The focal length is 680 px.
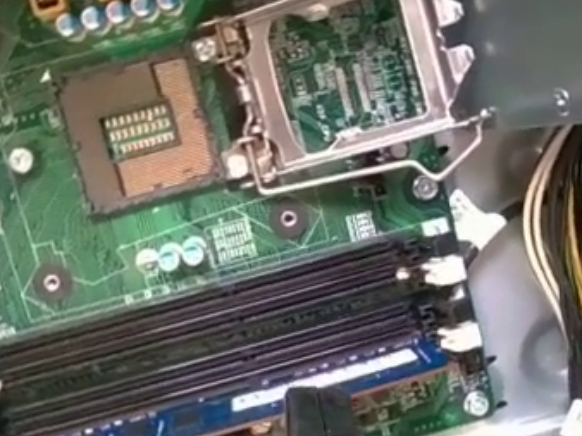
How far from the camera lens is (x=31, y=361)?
202 millimetres

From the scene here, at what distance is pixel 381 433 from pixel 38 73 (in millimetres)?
154

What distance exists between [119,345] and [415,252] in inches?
3.65

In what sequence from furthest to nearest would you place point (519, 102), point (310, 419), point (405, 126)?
point (405, 126) > point (519, 102) > point (310, 419)

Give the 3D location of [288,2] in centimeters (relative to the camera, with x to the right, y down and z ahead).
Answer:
(-0.1, -6.0, 19.1)

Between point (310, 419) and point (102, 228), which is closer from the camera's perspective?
point (310, 419)

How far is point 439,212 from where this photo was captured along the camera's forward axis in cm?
21.4

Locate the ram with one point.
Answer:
(217, 409)

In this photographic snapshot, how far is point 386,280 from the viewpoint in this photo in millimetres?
209

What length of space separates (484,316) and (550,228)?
0.036m

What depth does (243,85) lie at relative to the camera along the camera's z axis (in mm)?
197

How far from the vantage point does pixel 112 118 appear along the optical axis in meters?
0.201

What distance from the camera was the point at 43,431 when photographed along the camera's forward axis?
0.670 feet

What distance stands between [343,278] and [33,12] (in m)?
0.121

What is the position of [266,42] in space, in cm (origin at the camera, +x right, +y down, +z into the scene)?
(-0.7, -5.1, 19.6)

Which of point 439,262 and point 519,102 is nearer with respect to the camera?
point 519,102

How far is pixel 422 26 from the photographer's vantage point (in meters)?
0.184

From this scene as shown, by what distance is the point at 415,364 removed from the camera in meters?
0.189
